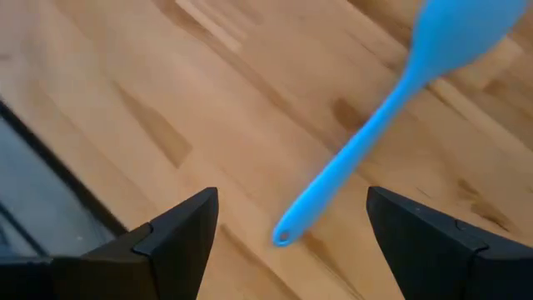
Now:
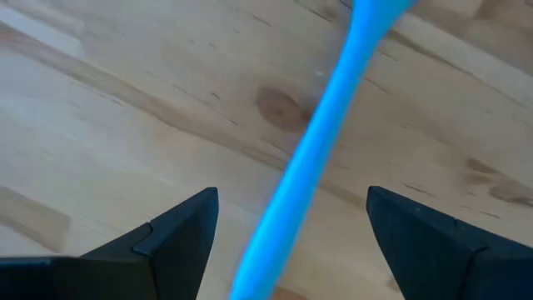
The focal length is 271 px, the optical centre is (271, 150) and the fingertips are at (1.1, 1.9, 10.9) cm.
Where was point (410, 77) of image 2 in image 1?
[434, 116]
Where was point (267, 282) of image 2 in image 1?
[300, 226]
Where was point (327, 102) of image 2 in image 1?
[376, 118]
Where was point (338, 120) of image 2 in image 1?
[380, 130]
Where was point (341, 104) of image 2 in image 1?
[384, 121]
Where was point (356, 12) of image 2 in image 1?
[409, 68]
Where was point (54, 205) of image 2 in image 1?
[186, 135]
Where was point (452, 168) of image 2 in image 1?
[449, 183]
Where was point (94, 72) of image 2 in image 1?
[242, 64]
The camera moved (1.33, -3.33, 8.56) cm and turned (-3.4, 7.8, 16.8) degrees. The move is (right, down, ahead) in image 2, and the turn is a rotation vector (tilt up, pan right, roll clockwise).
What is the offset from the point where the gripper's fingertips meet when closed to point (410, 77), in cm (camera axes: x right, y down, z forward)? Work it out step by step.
Match in image 1: (434, 116)
Lens distortion: small
Corrected for the turn = (434, 116) rotated by (3.4, -7.8, -16.8) degrees = (372, 64)
Disparity in x = 372 − 410 = -38 px
Pixels from centre = 372 − 271 = 101 px
Depth = (focal length × move right − pixels from centre × move ahead) / disparity = (271 × 1.33 − 101 × 8.56) / (-38) = (360.43 − 864.56) / (-38) = -504.13 / (-38) = 13.3 cm
Right of the camera = (x − centre x) × depth / focal length = (410 − 271) × 13.3 / 271 = 6.8 cm
Down from the camera = (y − centre y) × depth / focal length = (77 − 150) × 13.3 / 271 = -3.6 cm
Offset = (right, down, depth) − fingertips = (6.8, -3.6, 13.3) − (1.1, 1.9, 10.9) = (5.7, -5.5, 2.4) cm
Between the fingers? no
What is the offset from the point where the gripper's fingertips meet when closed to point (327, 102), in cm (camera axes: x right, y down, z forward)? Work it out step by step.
Match in image 1: (376, 118)
Lens distortion: small
Corrected for the turn = (376, 118) rotated by (3.4, -7.8, -16.8) degrees = (321, 80)
Disparity in y = 80 − 102 = -22 px
Pixels from centre = 80 − 150 = -70 px
Depth = (focal length × move down − pixels from centre × move ahead) / disparity = (271 × (-3.33) − (-70) × 8.56) / (-22) = (-902.43 − (-599.2)) / (-22) = -303.23 / (-22) = 13.8 cm
Right of the camera = (x − centre x) × depth / focal length = (327 − 271) × 13.8 / 271 = 2.9 cm
Down from the camera = (y − centre y) × depth / focal length = (102 − 150) × 13.8 / 271 = -2.4 cm
Offset = (right, down, depth) − fingertips = (2.9, -2.4, 13.8) − (1.1, 1.9, 10.9) = (1.8, -4.3, 2.9) cm
Between the fingers? no
